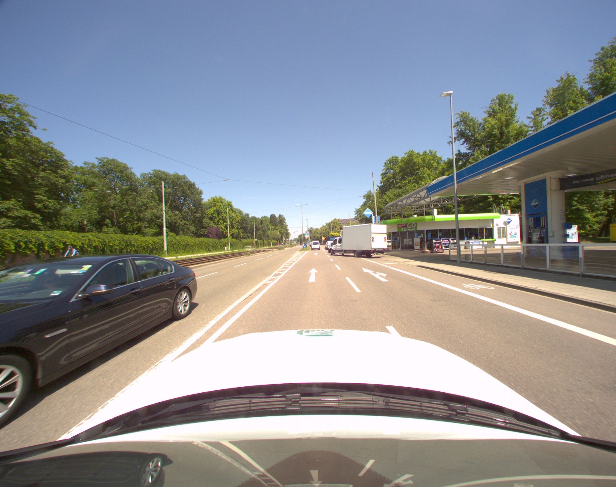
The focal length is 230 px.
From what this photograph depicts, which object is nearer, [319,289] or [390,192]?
[319,289]

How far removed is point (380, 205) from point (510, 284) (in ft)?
146

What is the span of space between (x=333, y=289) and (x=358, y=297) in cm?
130

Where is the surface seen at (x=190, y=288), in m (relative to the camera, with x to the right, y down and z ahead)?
(-2.75, 1.02, 5.19)

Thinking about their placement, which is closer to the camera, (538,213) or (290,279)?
(290,279)

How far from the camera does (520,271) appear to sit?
936 cm

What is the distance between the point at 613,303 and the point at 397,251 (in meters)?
23.0

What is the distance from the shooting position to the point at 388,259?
67.4ft

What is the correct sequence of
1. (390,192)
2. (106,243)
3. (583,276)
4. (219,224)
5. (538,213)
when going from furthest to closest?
(219,224)
(390,192)
(106,243)
(538,213)
(583,276)

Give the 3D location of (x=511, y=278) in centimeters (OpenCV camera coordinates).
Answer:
(712, 127, 826)

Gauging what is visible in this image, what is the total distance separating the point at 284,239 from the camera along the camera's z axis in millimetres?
67356

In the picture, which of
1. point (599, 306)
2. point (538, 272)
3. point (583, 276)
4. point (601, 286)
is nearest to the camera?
point (599, 306)

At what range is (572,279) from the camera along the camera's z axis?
7380mm

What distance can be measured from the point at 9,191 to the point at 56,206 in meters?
2.94

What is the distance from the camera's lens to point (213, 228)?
52556 mm

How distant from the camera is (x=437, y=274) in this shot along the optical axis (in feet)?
34.8

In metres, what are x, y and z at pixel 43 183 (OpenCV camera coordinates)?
(-27.14, -5.82, 23.26)

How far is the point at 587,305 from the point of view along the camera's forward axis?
5.28 metres

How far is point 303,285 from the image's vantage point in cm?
838

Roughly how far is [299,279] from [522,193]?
1448cm

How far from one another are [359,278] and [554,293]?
5.80 meters

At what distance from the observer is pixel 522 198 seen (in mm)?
13828

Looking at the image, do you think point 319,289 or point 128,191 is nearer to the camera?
point 319,289
